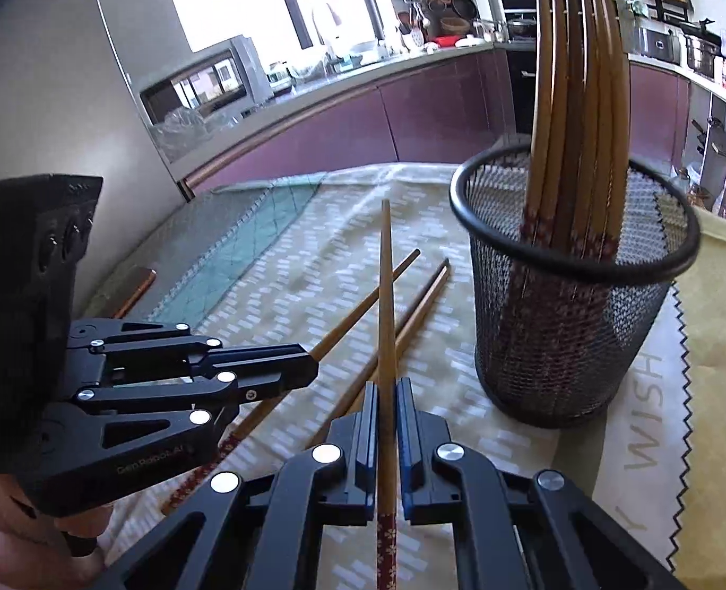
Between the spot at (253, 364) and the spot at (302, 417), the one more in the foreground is the spot at (253, 364).
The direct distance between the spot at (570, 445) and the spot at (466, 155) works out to 179.7 centimeters.
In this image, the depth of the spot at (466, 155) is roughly 162.7 centimeters.
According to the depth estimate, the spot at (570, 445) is 11.2 centimeters from the camera.
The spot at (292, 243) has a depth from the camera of 30.4 centimeters.
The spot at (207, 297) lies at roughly 28.5 centimeters from the camera.
